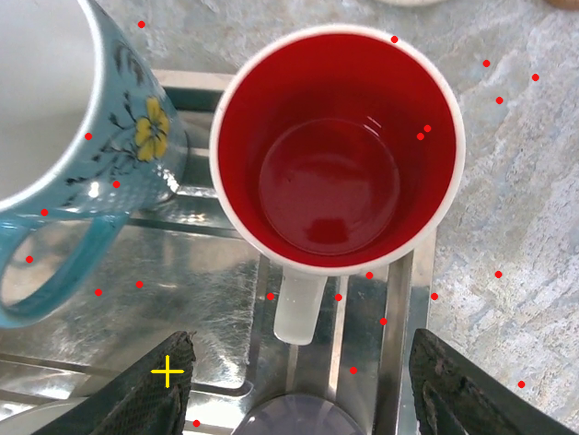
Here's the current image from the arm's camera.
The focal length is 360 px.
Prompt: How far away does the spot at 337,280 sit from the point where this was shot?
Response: Around 194 millimeters

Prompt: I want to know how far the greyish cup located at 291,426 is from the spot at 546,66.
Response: Around 238 millimeters

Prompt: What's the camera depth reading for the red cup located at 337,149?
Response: Around 189 millimeters

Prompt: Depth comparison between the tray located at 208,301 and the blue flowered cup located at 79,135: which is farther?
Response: The tray

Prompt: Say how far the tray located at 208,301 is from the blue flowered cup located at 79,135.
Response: Around 121 millimeters

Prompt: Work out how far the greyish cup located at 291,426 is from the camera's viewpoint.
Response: Around 187 millimeters

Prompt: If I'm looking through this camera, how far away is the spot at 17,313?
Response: Around 130 millimeters

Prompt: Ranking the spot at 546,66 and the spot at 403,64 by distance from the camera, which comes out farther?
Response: The spot at 546,66

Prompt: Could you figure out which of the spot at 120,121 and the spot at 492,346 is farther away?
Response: The spot at 492,346

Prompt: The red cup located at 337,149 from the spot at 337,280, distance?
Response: Around 70 millimeters

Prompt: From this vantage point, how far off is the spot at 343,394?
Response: Around 189 millimeters

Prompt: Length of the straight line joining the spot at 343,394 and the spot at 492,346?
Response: Around 83 millimeters

